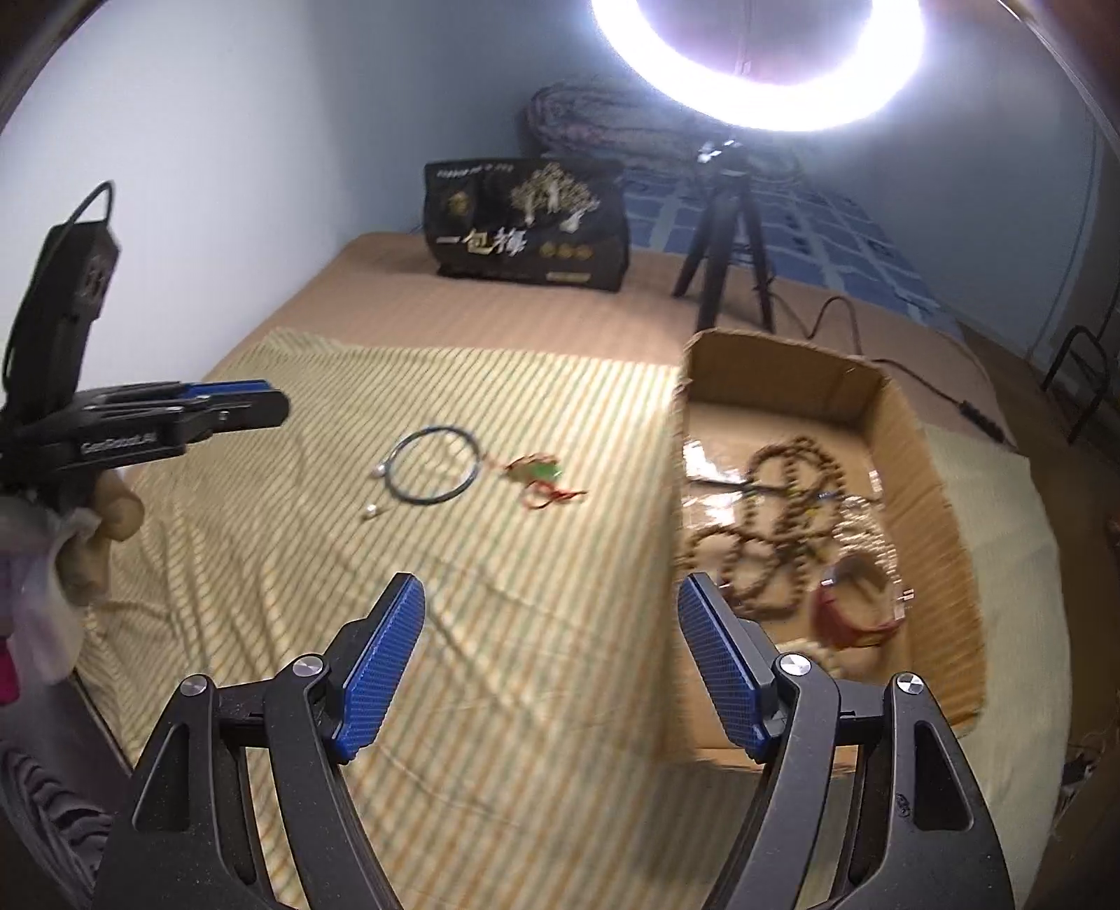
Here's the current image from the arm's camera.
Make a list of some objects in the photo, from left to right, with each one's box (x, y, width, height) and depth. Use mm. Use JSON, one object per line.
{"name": "black package", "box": [424, 158, 205, 133], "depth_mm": 408}
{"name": "rolled blanket", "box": [526, 77, 203, 95], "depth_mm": 794}
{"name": "green pendant", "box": [531, 462, 31, 22], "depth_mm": 279}
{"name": "cardboard box", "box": [665, 330, 321, 439], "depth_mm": 295}
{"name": "black tripod", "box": [673, 144, 102, 189], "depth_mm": 283}
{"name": "brown bead necklace", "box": [682, 436, 164, 184], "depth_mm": 245}
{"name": "red bracelet", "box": [813, 550, 100, 100], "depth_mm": 176}

